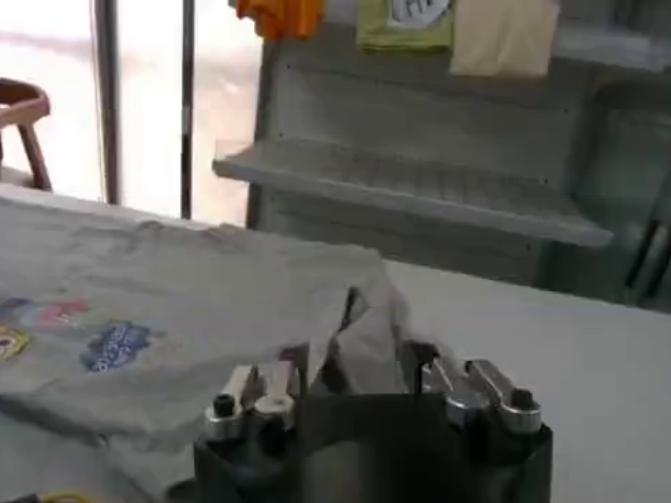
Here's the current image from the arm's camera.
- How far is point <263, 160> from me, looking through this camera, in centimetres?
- 110.9 centimetres.
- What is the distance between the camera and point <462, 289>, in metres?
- 0.444 metres.
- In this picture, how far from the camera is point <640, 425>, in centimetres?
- 28.6 centimetres.
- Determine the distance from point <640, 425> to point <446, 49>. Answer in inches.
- 30.8 inches.
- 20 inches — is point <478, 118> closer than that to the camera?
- No.
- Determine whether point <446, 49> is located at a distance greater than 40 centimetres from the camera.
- Yes.
